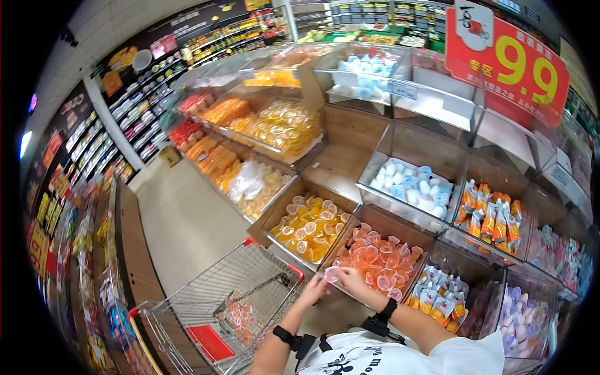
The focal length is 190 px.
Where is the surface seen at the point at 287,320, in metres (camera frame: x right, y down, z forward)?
(-0.058, 0.310, 0.345)

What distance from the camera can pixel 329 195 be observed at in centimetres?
83.1

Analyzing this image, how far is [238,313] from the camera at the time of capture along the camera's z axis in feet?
2.654

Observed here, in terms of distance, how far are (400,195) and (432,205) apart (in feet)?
0.417

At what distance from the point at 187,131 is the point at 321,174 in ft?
4.865

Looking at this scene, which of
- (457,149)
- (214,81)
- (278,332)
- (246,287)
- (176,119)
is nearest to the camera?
(278,332)

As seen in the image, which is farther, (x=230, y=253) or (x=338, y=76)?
(x=230, y=253)

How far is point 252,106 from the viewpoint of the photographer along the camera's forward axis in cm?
116.2

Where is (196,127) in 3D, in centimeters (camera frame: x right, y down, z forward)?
(-106.2, -49.6, 147.1)

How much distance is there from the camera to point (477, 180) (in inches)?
20.80

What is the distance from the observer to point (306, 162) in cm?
89.5

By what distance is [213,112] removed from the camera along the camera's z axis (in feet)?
3.643

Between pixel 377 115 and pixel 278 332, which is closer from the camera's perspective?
pixel 278 332

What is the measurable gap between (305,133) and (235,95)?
0.721 meters

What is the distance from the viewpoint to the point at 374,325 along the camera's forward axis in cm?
33.5

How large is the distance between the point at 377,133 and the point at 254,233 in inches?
26.25

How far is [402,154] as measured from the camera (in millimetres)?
771

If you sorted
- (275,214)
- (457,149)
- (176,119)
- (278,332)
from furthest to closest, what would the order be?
(176,119), (275,214), (457,149), (278,332)

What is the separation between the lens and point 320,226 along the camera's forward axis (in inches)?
29.67

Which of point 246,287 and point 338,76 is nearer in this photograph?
point 338,76

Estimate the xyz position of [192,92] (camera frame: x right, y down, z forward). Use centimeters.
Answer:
(-138.7, -103.6, 171.2)

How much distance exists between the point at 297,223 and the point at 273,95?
698 millimetres

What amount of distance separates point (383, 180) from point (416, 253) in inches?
12.41
